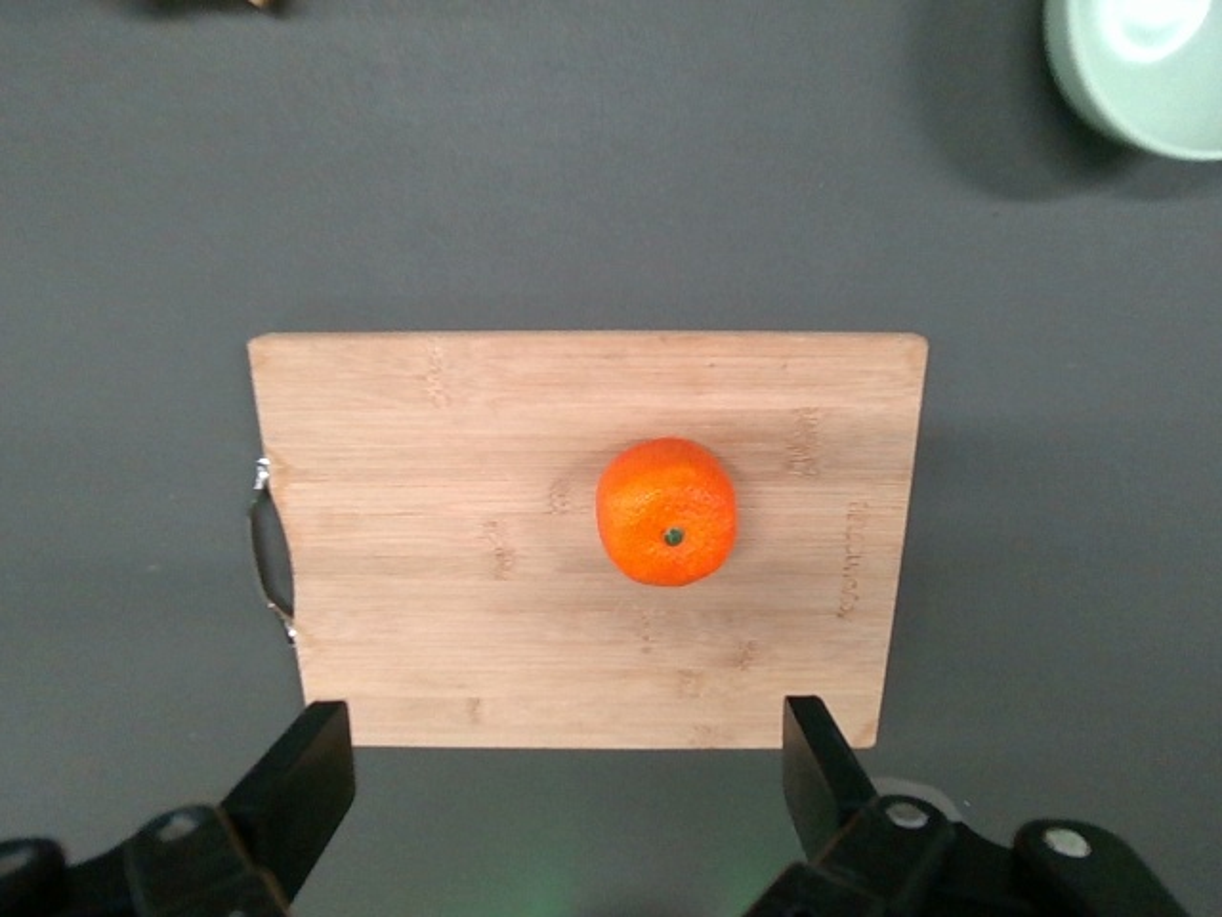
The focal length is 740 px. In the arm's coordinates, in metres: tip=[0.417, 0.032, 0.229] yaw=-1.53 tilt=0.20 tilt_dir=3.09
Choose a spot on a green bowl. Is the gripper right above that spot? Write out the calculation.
Green bowl: at (1135, 62)
Where the gripper would land: (601, 486)
Error right in the picture ~ 0.236 m
Error up in the picture ~ 0.180 m
Picture right, in the arm's axes = (cos(yaw), sin(yaw)) = (cos(-1.53), sin(-1.53)) = (0.041, -0.999)
Picture up, in the arm's axes = (-sin(yaw), cos(yaw)) = (0.999, 0.041)
Move = error right * picture right + error up * picture up = 0.236 * (0.041, -0.999) + 0.180 * (0.999, 0.041) = (0.189, -0.228) m
New position = tip + move = (0.417, 0.032) + (0.189, -0.228) = (0.606, -0.196) m
Length of the move = sqrt(0.189**2 + (-0.228)**2) = 0.296 m
Lined up (within 0.02 m)? 0.296 >= 0.02, so no
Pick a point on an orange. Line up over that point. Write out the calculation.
Orange: at (663, 501)
Where the gripper would land: (601, 486)
Error right in the picture ~ 0.028 m
Error up in the picture ~ 0.000 m
Picture right, in the arm's axes = (cos(yaw), sin(yaw)) = (cos(-1.53), sin(-1.53)) = (0.041, -0.999)
Picture up, in the arm's axes = (-sin(yaw), cos(yaw)) = (0.999, 0.041)
Move = error right * picture right + error up * picture up = 0.028 * (0.041, -0.999) + 0.000 * (0.999, 0.041) = (0.001, -0.028) m
New position = tip + move = (0.417, 0.032) + (0.001, -0.028) = (0.418, 0.004) m
Length of the move = sqrt(0.001**2 + (-0.028)**2) = 0.028 m
Lined up before the move (within 0.02 m)? 0.028 >= 0.02, so no
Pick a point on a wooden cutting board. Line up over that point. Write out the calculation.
Wooden cutting board: at (468, 612)
Where the gripper would land: (601, 486)
Error right in the picture ~ -0.075 m
Error up in the picture ~ -0.084 m
Picture right, in the arm's axes = (cos(yaw), sin(yaw)) = (cos(-1.53), sin(-1.53)) = (0.041, -0.999)
Picture up, in the arm's axes = (-sin(yaw), cos(yaw)) = (0.999, 0.041)
Move = error right * picture right + error up * picture up = -0.075 * (0.041, -0.999) + (-0.084) * (0.999, 0.041) = (-0.087, 0.071) m
New position = tip + move = (0.417, 0.032) + (-0.087, 0.071) = (0.330, 0.103) m
Length of the move = sqrt((-0.087)**2 + 0.071**2) = 0.112 m
Lined up before the move (within 0.02 m)? 0.112 >= 0.02, so no
